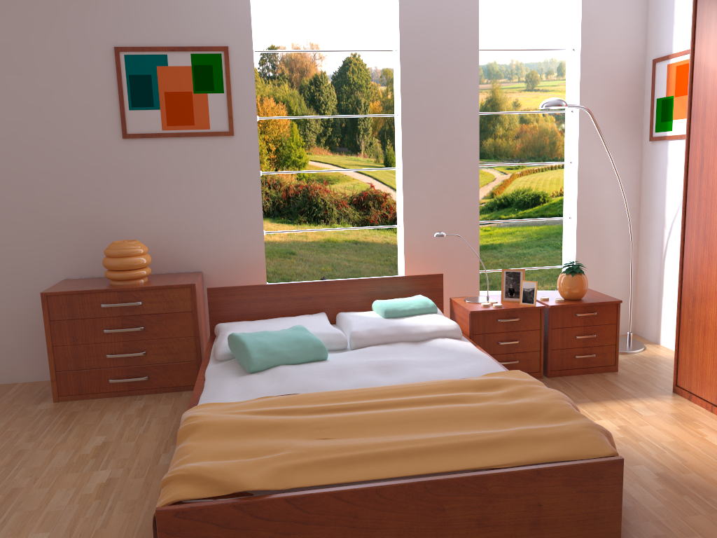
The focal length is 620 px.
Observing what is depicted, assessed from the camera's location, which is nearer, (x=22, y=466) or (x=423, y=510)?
(x=423, y=510)

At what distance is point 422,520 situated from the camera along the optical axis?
1.88m

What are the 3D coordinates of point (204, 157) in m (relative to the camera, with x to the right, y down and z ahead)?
(-0.93, -0.67, 3.75)

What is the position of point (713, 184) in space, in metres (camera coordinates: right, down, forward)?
(1.66, -0.39, 2.90)

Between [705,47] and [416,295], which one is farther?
[416,295]

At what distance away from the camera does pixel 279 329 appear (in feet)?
10.9

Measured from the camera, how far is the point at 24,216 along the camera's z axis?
143 inches

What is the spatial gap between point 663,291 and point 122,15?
12.2 feet

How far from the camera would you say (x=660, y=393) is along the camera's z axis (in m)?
3.27

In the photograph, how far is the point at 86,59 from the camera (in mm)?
3565

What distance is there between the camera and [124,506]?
2337 mm

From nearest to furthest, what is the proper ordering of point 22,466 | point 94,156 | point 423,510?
point 423,510
point 22,466
point 94,156

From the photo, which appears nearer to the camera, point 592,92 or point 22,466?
point 22,466

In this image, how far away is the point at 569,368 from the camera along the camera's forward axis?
3576 millimetres

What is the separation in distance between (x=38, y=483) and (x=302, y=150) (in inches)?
156

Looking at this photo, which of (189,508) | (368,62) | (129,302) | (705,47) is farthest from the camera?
(368,62)

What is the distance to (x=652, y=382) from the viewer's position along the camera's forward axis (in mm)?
3426

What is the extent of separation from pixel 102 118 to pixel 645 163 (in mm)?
3462

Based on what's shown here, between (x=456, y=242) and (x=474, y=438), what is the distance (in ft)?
7.15

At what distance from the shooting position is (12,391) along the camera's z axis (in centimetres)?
364

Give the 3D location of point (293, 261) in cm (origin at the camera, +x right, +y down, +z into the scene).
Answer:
(-63, -7, 602)

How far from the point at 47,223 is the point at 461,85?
2.66m

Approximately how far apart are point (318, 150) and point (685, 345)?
12.3 feet
